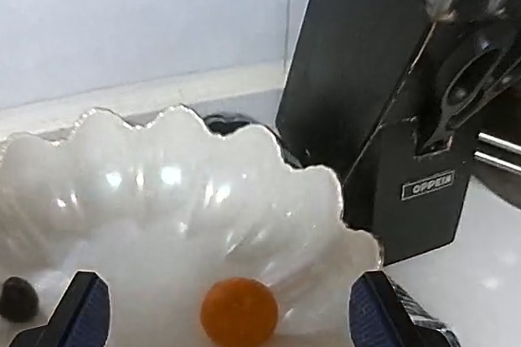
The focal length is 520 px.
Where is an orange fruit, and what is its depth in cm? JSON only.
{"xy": [238, 316], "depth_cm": 27.9}
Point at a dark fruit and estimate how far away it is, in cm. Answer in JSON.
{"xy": [19, 300], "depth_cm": 29.2}
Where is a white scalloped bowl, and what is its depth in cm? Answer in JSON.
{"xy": [163, 206], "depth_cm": 36.6}
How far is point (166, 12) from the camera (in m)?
0.392
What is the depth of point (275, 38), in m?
0.439
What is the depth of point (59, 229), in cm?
35.1
